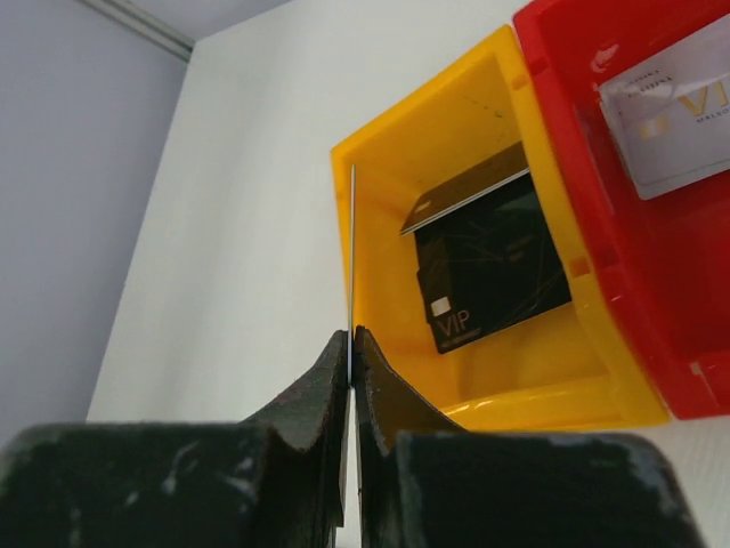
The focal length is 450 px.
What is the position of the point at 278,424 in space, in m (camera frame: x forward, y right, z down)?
(0.074, -0.014, 0.024)

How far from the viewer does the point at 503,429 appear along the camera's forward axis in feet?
0.69

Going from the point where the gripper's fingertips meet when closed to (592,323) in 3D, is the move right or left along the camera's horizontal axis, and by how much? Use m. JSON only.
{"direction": "right", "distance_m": 0.085}

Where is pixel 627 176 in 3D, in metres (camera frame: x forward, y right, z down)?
(0.215, 0.128, -0.049)

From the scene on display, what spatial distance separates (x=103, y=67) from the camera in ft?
2.21

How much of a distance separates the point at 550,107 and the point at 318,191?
0.25 metres

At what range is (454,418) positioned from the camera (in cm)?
21.9

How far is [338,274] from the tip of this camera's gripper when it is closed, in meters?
0.21

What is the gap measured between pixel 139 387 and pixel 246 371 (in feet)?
0.81

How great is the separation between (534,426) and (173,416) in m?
0.42

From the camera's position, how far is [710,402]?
6.25 inches

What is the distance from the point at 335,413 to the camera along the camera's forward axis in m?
0.08

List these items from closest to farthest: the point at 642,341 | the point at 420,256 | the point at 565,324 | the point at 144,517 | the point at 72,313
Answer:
1. the point at 144,517
2. the point at 642,341
3. the point at 565,324
4. the point at 420,256
5. the point at 72,313

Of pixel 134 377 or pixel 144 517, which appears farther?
pixel 134 377

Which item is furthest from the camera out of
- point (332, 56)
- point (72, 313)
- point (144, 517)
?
point (72, 313)

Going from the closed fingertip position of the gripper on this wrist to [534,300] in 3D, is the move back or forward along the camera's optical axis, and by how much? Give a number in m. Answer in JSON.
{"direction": "forward", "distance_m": 0.072}

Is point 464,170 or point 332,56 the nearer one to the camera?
point 464,170

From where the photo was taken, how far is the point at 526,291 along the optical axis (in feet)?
0.74

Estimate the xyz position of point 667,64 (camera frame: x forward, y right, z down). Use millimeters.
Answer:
(207, 142, -100)

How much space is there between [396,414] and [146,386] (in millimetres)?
569

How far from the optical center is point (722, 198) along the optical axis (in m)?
0.20

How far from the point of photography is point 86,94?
26.20 inches

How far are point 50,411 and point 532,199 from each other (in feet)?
2.62

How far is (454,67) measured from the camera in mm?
223

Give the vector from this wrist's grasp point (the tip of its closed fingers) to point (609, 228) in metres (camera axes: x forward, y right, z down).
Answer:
(0.010, 0.091, -0.038)

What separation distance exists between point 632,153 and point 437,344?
0.14 metres

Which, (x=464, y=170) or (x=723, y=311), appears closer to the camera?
(x=723, y=311)
